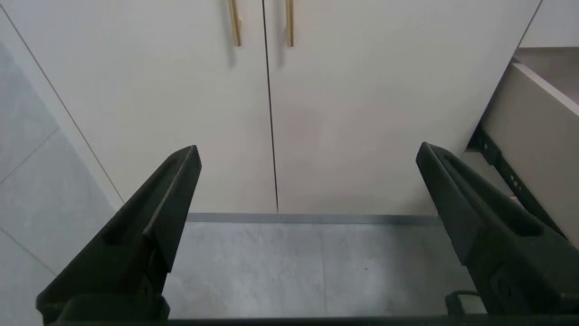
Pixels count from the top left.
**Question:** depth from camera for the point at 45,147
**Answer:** approximately 569 millimeters

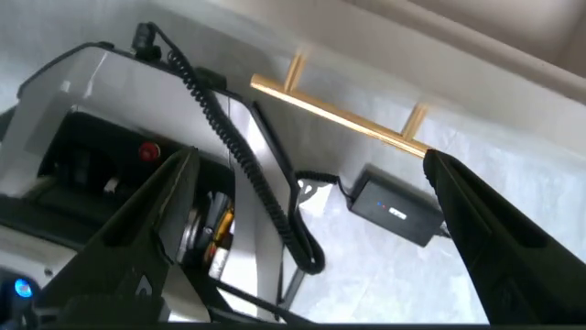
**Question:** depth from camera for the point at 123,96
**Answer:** approximately 450 millimeters

